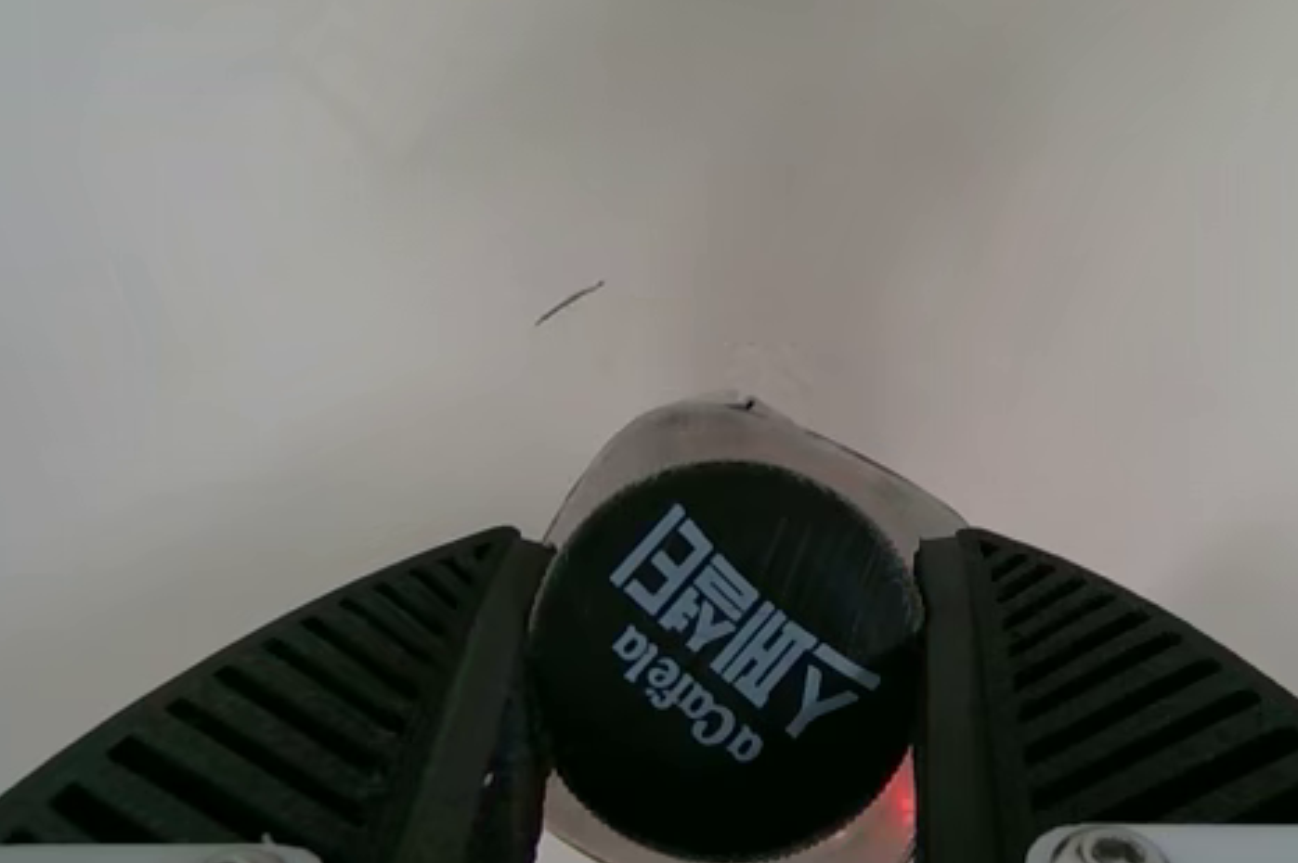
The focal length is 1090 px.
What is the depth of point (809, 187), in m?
0.33
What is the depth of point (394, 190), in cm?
32.1
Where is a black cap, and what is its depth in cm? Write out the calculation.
Pixel: (722, 636)
Edges: (725, 463), (725, 858)
Size in pixels = 858 − 463 = 395 px
True size ≈ 3.9 cm
Depth = focal length × true size / size in pixels = 1090 × 3.9 / 395 = 10.8 cm
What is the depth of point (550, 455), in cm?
30.7
